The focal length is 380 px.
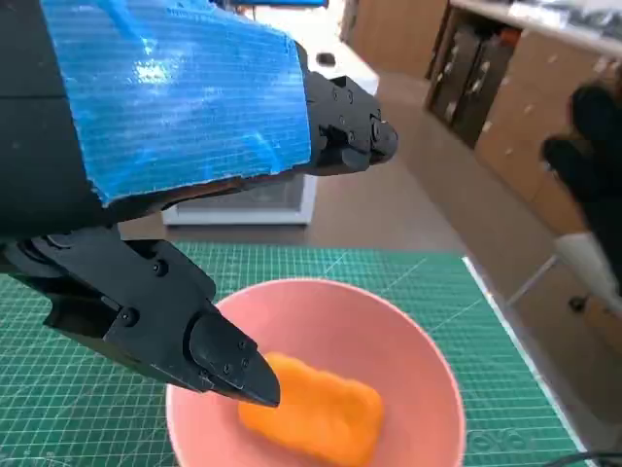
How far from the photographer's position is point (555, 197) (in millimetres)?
1973

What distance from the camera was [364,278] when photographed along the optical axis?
0.49 meters

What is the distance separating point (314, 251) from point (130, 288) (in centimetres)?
44.7

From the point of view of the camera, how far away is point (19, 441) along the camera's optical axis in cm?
28.6

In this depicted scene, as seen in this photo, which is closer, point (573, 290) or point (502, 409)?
point (502, 409)

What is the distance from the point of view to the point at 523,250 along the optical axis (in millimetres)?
1846

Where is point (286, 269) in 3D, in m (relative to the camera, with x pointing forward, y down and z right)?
(0.483, 0.042, -0.030)

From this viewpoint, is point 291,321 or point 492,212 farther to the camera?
point 492,212

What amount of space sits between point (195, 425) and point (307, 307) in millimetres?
130

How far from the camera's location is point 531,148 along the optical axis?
2.13m

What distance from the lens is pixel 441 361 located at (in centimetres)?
27.2

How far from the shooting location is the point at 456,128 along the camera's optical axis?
294.8 centimetres

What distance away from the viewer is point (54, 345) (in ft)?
1.16

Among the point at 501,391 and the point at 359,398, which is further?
the point at 501,391

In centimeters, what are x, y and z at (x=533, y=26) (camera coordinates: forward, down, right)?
(213.0, -118.0, 126.1)

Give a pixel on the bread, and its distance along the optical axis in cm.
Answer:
(316, 413), 26.0 cm

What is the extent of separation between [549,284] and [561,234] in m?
0.34

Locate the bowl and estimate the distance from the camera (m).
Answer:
(418, 351), 0.290 m

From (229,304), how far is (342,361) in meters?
0.11
